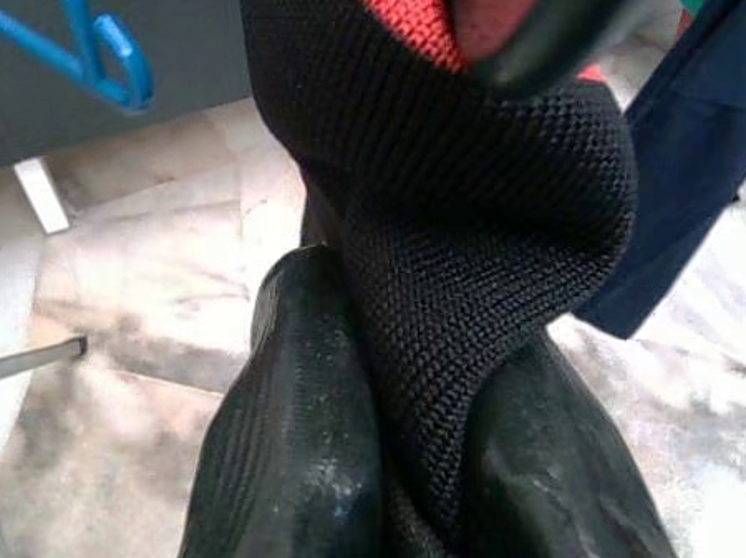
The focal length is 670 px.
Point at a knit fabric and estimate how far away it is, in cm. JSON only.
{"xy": [479, 204], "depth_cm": 6.2}
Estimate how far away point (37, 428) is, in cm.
81.7
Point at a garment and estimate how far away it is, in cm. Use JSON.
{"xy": [702, 118], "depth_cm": 36.6}
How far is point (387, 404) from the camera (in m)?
0.062
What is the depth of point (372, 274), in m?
0.065
